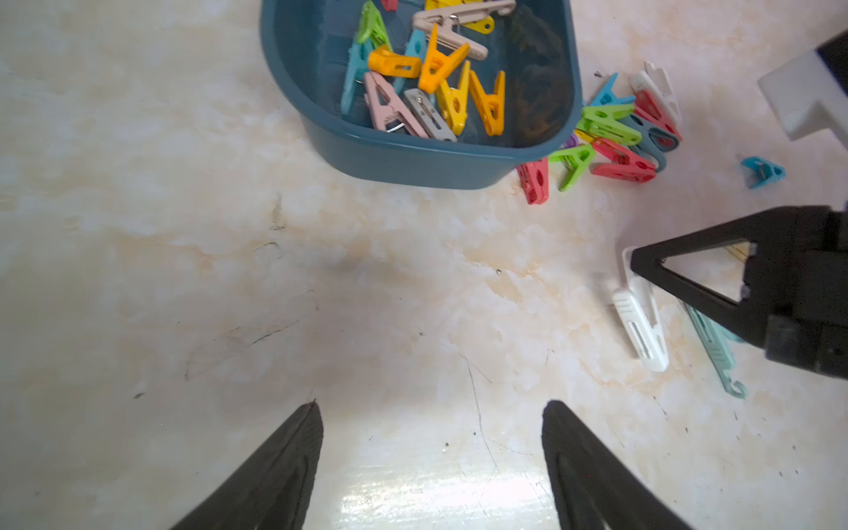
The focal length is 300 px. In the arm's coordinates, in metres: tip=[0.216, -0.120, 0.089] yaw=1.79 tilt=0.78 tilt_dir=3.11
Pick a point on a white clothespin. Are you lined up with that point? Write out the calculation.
White clothespin: at (639, 330)
Going straight down, the gripper lands at: (392, 391)
Gap right in the picture ≈ 0.169 m
Gap up in the picture ≈ 0.032 m
Picture right, in the arm's axes = (cos(yaw), sin(yaw)) = (cos(1.79), sin(1.79)) = (-0.217, 0.976)
Picture up, in the arm's axes = (-sin(yaw), cos(yaw)) = (-0.976, -0.217)
Move = gap right × picture right + gap up × picture up = 0.169 × (-0.217, 0.976) + 0.032 × (-0.976, -0.217) = (-0.068, 0.158) m
Goal = tip + move = (0.216, -0.120) + (-0.068, 0.158) = (0.148, 0.038) m
Distance to move = √((-0.068)² + 0.158²) = 0.172 m
Lined up (within 0.02 m)? 0.172 ≥ 0.02, so no
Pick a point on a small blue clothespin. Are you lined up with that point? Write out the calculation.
Small blue clothespin: at (762, 172)
Going straight down, the gripper lands at: (392, 391)
Gap right in the picture ≈ 0.360 m
Gap up in the picture ≈ 0.176 m
Picture right, in the arm's axes = (cos(yaw), sin(yaw)) = (cos(1.79), sin(1.79)) = (-0.217, 0.976)
Picture up, in the arm's axes = (-sin(yaw), cos(yaw)) = (-0.976, -0.217)
Move = gap right × picture right + gap up × picture up = 0.360 × (-0.217, 0.976) + 0.176 × (-0.976, -0.217) = (-0.250, 0.313) m
Goal = tip + move = (0.216, -0.120) + (-0.250, 0.313) = (-0.034, 0.193) m
Distance to move = √((-0.250)² + 0.313²) = 0.401 m
Lined up (within 0.02 m)? 0.401 ≥ 0.02, so no
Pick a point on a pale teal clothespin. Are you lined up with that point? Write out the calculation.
Pale teal clothespin: at (716, 353)
Going straight down, the gripper lands at: (392, 391)
Gap right in the picture ≈ 0.247 m
Gap up in the picture ≈ 0.017 m
Picture right, in the arm's axes = (cos(yaw), sin(yaw)) = (cos(1.79), sin(1.79)) = (-0.217, 0.976)
Picture up, in the arm's axes = (-sin(yaw), cos(yaw)) = (-0.976, -0.217)
Move = gap right × picture right + gap up × picture up = 0.247 × (-0.217, 0.976) + 0.017 × (-0.976, -0.217) = (-0.070, 0.237) m
Goal = tip + move = (0.216, -0.120) + (-0.070, 0.237) = (0.146, 0.117) m
Distance to move = √((-0.070)² + 0.237²) = 0.247 m
Lined up (within 0.02 m)? 0.247 ≥ 0.02, so no
